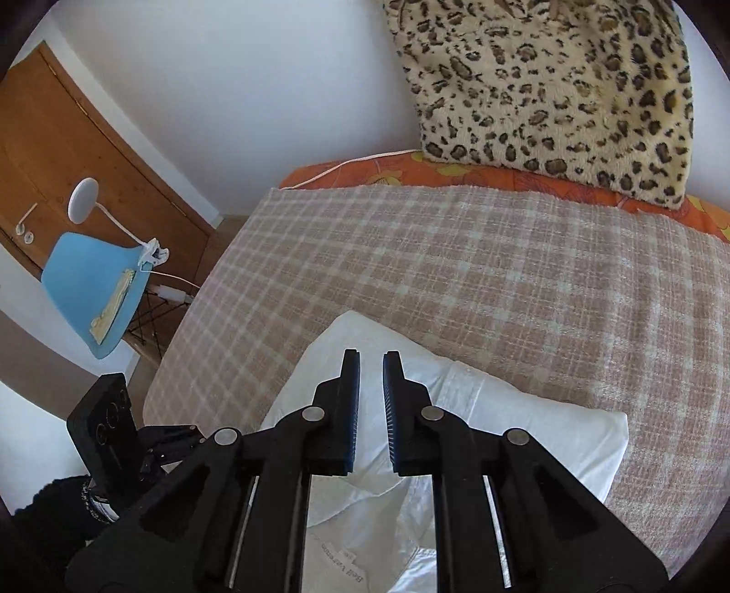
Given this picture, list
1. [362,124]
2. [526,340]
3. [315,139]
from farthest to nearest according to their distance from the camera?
1. [315,139]
2. [362,124]
3. [526,340]

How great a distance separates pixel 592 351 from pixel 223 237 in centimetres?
171.6

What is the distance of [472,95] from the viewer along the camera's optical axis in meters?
0.259

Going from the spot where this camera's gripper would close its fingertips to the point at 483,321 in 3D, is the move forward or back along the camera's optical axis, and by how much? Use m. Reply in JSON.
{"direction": "forward", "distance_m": 0.083}

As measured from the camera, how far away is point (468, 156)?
0.315 meters

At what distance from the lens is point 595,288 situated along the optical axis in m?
0.178

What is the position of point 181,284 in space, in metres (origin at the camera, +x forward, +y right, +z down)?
(1.329, -1.035, -0.024)

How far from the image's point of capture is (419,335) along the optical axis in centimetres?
23.2

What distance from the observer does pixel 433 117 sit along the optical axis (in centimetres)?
31.2

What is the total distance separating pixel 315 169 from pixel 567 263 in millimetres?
486

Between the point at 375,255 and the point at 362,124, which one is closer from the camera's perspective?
the point at 375,255

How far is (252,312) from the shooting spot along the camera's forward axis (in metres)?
0.361

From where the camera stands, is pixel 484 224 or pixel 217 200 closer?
pixel 484 224

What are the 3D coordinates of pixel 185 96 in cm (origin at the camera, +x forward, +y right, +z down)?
(62.3, -60.2, -63.9)

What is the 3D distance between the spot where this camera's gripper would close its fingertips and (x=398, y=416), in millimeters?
53

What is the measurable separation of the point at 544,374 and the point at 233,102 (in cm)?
86.2

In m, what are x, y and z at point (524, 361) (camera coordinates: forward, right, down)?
(0.179, 0.116, 0.053)

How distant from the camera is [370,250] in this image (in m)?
0.318

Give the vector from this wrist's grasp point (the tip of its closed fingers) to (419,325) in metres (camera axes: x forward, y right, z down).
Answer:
(0.107, 0.043, -0.005)

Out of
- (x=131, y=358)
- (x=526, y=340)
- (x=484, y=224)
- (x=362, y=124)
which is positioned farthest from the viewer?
(x=131, y=358)

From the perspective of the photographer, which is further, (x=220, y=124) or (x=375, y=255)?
(x=220, y=124)

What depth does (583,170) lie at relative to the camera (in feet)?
0.720

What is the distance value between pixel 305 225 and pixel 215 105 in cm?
61.5

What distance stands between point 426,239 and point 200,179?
1.426 metres

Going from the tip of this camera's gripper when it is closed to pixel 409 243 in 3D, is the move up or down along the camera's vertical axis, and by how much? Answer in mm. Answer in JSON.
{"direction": "up", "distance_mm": 85}

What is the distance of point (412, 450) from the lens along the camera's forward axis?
64 millimetres

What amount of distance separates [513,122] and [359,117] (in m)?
0.316
